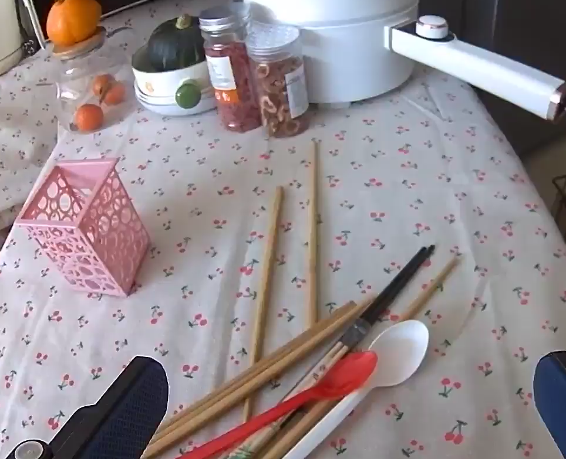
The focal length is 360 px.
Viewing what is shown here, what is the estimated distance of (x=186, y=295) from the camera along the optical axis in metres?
0.368

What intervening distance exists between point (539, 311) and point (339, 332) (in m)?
0.159

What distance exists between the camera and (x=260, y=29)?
1.473 feet

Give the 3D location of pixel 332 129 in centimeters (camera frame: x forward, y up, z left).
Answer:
(50.1, 11.7, -5.6)

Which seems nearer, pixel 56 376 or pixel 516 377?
pixel 516 377

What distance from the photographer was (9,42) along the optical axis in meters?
0.616

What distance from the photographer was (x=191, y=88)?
1.587 feet

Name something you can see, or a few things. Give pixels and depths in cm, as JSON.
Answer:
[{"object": "cherry-print tablecloth", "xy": [411, 195], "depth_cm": 41.0}, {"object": "red spoon", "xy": [258, 424], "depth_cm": 26.7}, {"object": "white spoon", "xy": [399, 353], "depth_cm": 28.8}]

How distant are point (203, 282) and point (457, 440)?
0.241 meters

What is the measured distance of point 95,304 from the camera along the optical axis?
0.376 m

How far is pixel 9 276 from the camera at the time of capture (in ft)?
1.360

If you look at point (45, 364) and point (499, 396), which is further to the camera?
point (45, 364)

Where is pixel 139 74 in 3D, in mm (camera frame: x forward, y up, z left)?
(525, 200, 194)

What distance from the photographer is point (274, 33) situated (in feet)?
1.440

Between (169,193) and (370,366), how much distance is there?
292 millimetres

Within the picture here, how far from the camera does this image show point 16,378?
1.073ft

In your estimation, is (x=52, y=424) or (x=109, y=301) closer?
(x=52, y=424)

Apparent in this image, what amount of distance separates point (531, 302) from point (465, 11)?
1.729 ft
